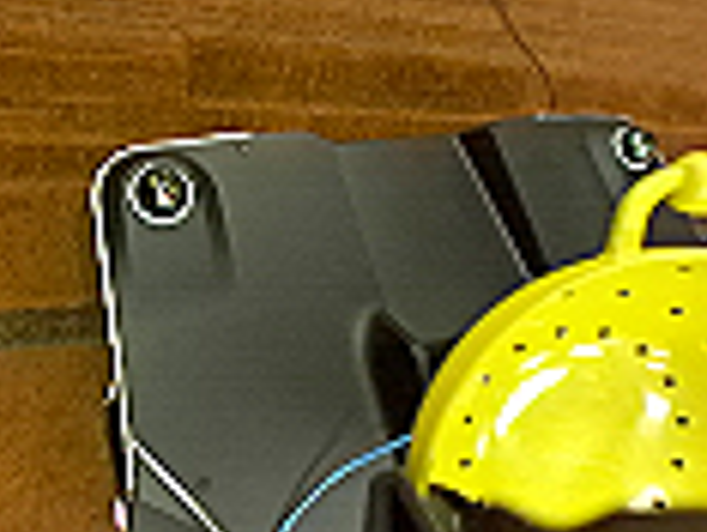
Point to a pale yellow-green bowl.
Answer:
(625,402)

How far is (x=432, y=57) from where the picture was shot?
0.903 meters

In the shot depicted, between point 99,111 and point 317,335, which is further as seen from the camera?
point 99,111

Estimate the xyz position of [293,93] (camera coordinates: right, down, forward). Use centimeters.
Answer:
(-8.5, -24.1, 76.0)

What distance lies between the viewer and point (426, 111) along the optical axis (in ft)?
2.737

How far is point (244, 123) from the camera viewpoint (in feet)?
2.435

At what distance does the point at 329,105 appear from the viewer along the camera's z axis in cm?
75.7

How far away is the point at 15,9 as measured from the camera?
0.699 m

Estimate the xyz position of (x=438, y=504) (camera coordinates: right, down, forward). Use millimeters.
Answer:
(19, 55, 129)

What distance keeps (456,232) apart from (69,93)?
50.6 cm

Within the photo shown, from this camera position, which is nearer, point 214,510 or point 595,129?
point 214,510

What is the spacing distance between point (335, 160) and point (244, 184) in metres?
0.094

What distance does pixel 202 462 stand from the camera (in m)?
0.388

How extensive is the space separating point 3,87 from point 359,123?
46.0 cm

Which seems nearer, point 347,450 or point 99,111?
point 347,450

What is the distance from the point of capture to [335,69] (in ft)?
2.634

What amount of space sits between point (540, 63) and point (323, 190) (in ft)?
1.992

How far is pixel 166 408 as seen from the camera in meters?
0.396
